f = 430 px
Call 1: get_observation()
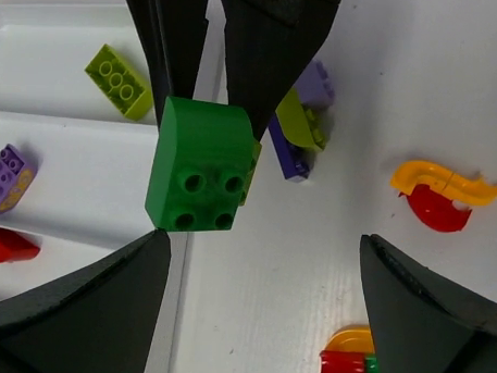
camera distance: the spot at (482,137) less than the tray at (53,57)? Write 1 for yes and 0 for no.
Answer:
1
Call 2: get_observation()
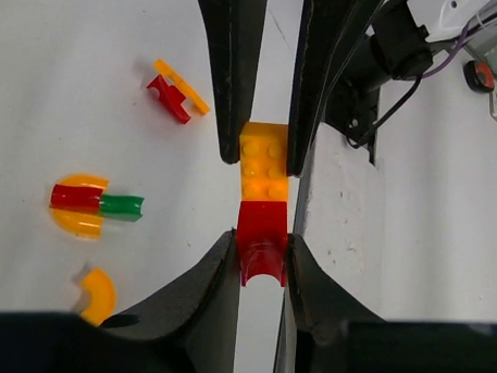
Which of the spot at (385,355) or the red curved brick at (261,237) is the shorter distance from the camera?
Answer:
I'd say the spot at (385,355).
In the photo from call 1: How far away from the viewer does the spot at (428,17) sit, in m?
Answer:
It's roughly 0.306 metres from the lens.
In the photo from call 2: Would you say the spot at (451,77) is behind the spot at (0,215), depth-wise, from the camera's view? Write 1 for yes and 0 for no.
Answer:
1
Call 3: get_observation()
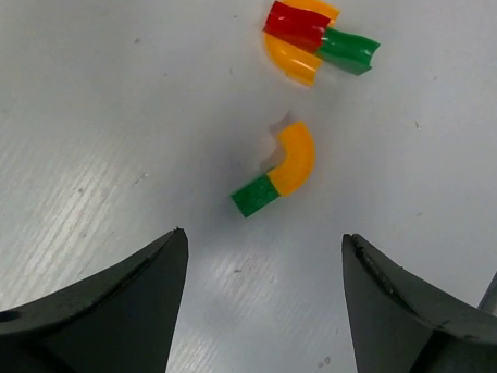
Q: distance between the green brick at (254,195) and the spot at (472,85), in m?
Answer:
roughly 0.169 metres
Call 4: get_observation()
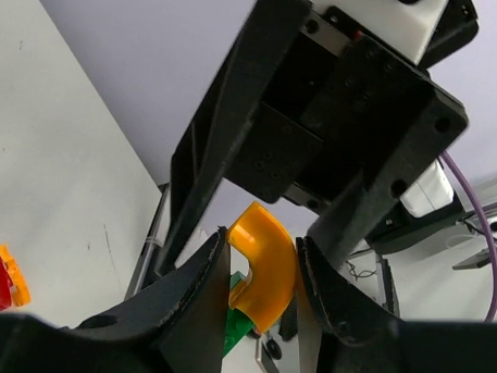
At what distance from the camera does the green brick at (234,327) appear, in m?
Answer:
Roughly 0.140 metres.
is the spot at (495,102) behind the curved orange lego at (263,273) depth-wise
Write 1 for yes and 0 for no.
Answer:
1
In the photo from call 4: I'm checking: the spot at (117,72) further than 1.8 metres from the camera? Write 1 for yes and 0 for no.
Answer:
0
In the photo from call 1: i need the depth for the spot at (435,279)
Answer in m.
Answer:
The spot at (435,279) sits about 0.099 metres away.
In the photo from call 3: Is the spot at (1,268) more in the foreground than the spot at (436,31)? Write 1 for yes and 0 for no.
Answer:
1
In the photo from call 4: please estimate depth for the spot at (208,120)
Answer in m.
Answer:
The spot at (208,120) sits about 0.203 metres away.
